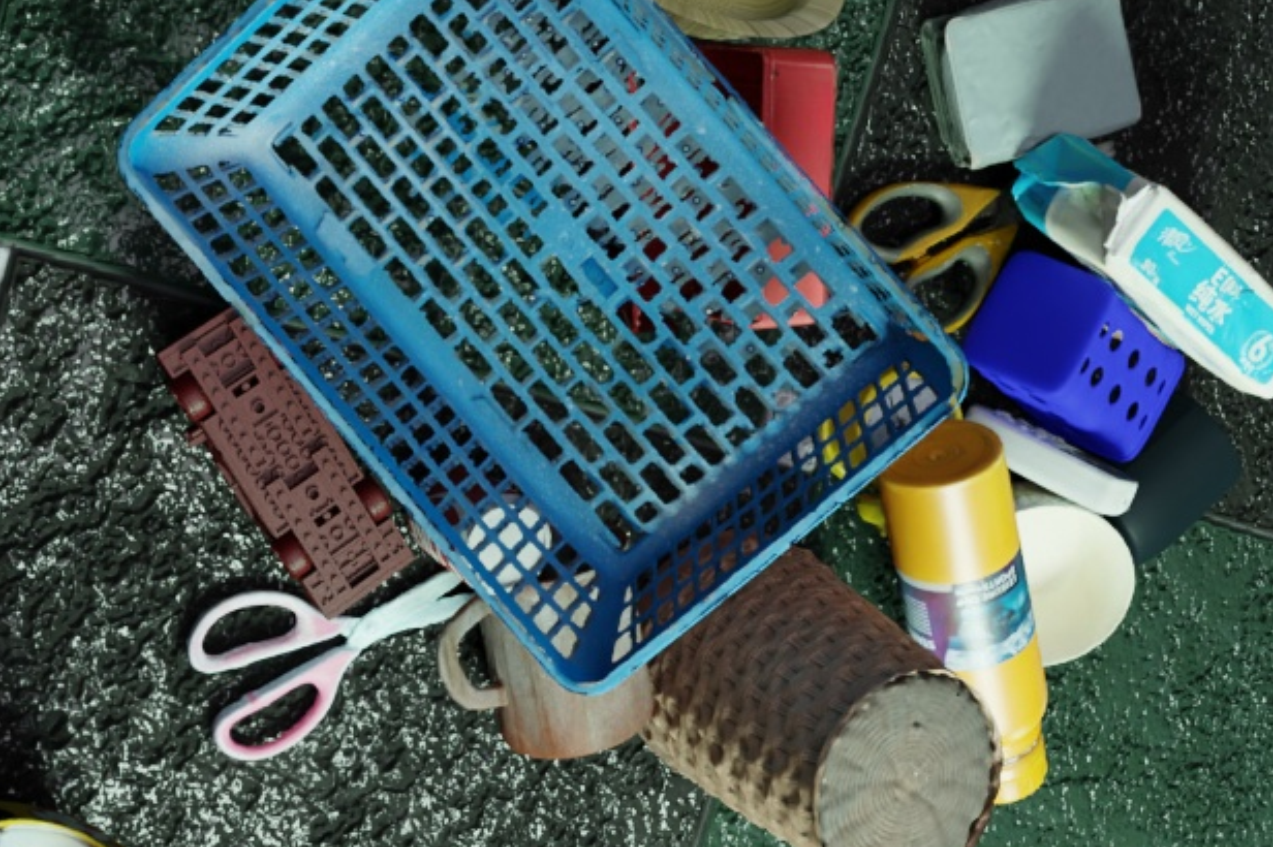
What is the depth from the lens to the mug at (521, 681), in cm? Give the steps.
Edges: (437, 641), (648, 723)
True size across the view ≈ 12.5 cm
Size in the image = sqrt((648 - 437)^2 + (723 - 641)^2) = 226 px
Focal length ≈ 1900 px
Distance from the camera = focal length * true size / size in the image = 1900 * 12.5 / 226 = 105.1 cm
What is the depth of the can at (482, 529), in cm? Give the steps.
Edges: (426, 478), (549, 558)
True size across the view ≈ 7.9 cm
Size in the image = sqrt((549 - 426)^2 + (558 - 478)^2) = 147 px
Distance from the camera = focal length * true size / size in the image = 1900 * 7.9 / 147 = 102.1 cm
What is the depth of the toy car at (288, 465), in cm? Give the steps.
Edges: (189, 331), (378, 588)
True size across the view ≈ 16.6 cm
Size in the image = sqrt((378 - 189)^2 + (588 - 331)^2) = 319 px
Distance from the camera = focal length * true size / size in the image = 1900 * 16.6 / 319 = 98.9 cm
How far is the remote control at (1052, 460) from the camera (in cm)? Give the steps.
Edges: (967, 418), (1130, 506)
True size across the view ≈ 11.6 cm
Size in the image = sqrt((1130 - 967)^2 + (506 - 418)^2) = 185 px
Distance from the camera = focal length * true size / size in the image = 1900 * 11.6 / 185 = 119.1 cm
